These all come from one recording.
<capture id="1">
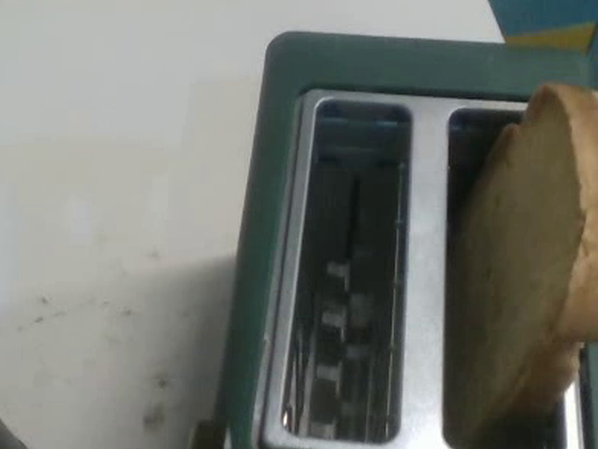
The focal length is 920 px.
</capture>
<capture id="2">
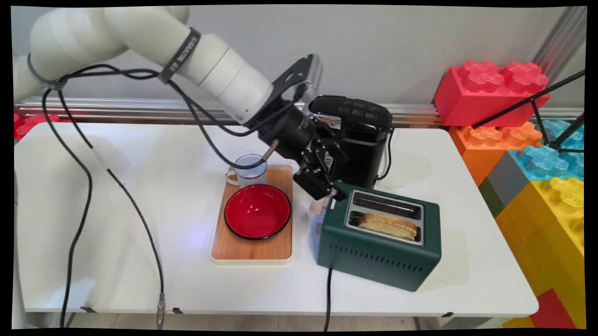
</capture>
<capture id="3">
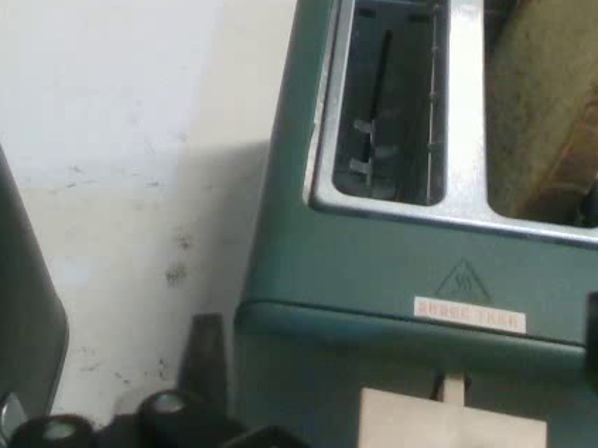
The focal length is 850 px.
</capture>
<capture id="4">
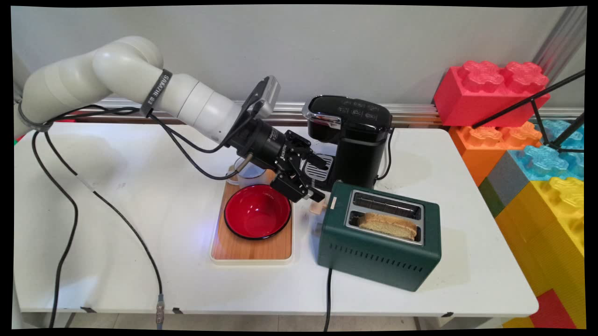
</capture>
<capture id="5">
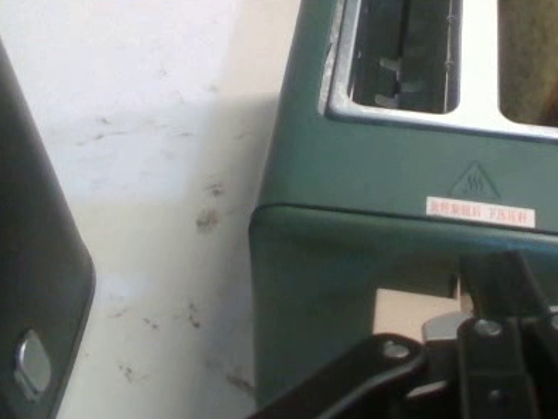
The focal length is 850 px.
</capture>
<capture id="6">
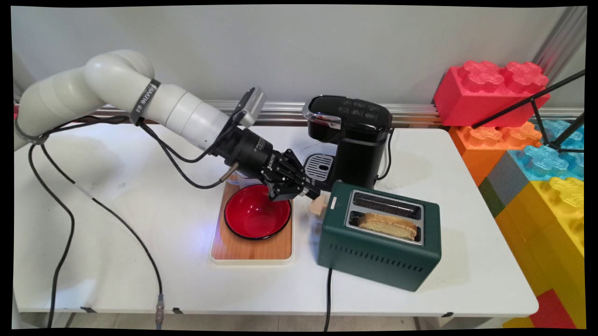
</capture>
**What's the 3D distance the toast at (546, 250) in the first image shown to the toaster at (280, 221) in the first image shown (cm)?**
Straight line: 9.0 centimeters.

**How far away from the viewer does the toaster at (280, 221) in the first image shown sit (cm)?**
31.8 centimeters.

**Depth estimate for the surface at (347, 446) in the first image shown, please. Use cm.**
About 26.8 centimeters from the camera.

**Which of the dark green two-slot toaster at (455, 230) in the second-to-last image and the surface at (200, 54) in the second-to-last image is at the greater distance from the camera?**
The surface at (200, 54) in the second-to-last image.

